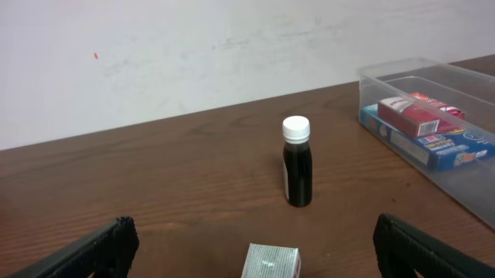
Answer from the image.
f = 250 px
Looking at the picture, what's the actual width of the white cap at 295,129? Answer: Maybe 3.0 cm.
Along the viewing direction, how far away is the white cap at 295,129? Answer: Depth: 27.2 cm.
